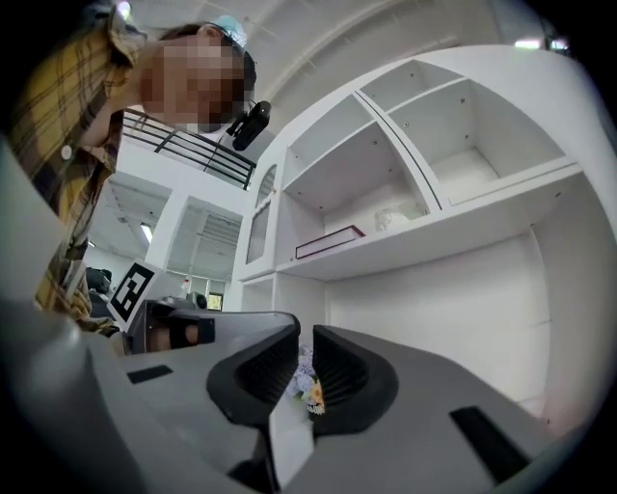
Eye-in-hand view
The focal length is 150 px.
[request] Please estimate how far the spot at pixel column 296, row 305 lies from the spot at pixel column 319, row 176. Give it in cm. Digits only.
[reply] 43
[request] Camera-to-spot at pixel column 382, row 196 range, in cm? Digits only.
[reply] 49
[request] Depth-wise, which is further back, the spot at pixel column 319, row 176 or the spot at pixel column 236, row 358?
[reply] spot at pixel column 319, row 176
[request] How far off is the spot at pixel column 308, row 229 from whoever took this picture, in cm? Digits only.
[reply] 58
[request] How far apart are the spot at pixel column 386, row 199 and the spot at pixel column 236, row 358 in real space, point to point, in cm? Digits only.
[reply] 58
